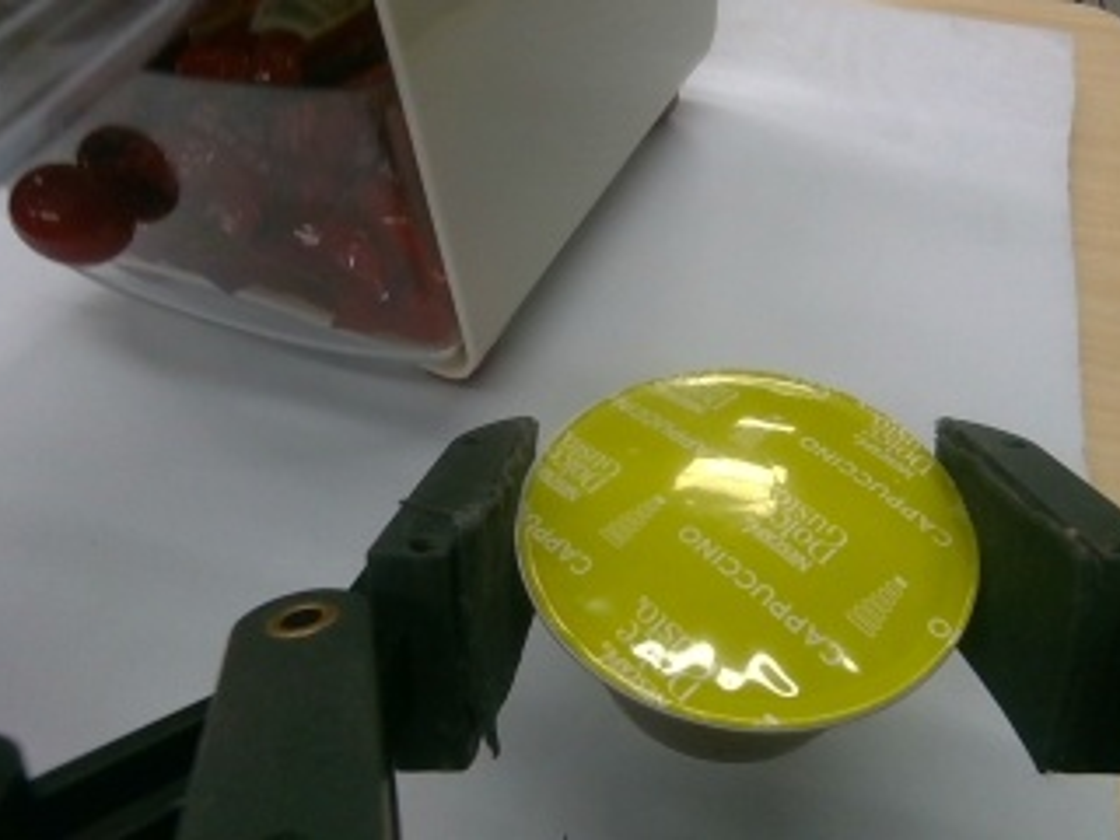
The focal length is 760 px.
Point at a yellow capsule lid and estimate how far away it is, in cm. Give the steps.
Position in the image: (743, 533)
Edge pixels: (519, 551), (974, 551)
Size in pixels = 974 - 519 = 455 px
Physical size ≈ 5.1 cm
Distance from the camera = focal length · physical size / size in pixels = 760 · 5.1 / 455 = 8.5 cm
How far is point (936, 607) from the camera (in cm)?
8.0
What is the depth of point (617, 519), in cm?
8.7
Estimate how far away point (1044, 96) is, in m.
0.275
